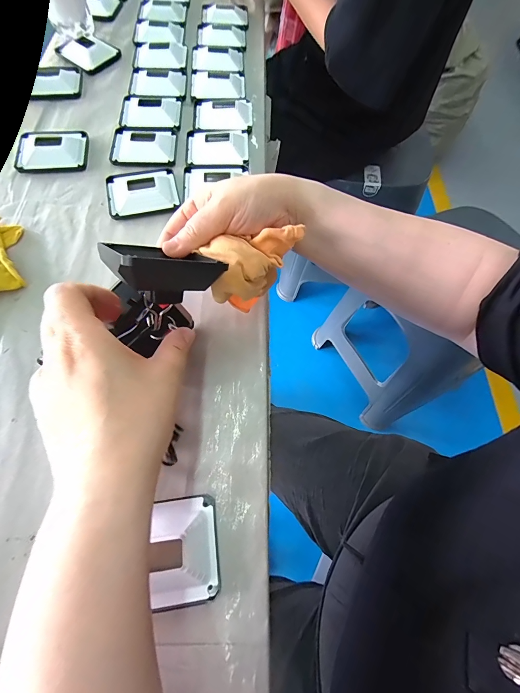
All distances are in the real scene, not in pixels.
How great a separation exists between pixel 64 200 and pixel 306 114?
0.559 meters

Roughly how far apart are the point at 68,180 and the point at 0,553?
0.386 m

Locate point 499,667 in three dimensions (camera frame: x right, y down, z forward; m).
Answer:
(0.108, 0.144, 0.141)

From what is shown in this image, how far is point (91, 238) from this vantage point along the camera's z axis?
0.344 m

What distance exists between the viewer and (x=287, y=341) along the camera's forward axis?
3.661 feet

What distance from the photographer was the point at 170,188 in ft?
1.229

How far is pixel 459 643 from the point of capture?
0.517ft

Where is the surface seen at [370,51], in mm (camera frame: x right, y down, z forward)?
(181, -482, 513)

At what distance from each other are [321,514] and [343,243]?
0.357 m

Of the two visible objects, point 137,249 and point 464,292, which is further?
point 464,292

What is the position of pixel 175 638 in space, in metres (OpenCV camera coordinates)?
(-0.056, 0.195, 0.208)

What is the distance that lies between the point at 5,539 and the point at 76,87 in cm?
56.0

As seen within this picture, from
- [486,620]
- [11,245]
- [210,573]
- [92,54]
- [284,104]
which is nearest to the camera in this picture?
[486,620]

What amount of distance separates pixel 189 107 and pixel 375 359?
70.4 centimetres

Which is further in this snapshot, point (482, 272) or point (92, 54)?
point (92, 54)

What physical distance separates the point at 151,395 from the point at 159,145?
0.370 meters

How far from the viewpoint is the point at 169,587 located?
214 millimetres

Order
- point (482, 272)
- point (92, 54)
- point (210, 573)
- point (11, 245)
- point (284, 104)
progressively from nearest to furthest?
point (210, 573), point (482, 272), point (11, 245), point (92, 54), point (284, 104)

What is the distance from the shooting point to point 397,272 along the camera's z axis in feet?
0.867

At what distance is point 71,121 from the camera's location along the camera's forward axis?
0.420 metres

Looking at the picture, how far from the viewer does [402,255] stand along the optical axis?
0.259 metres

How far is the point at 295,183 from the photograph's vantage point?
9.53 inches

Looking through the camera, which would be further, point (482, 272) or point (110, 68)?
point (110, 68)
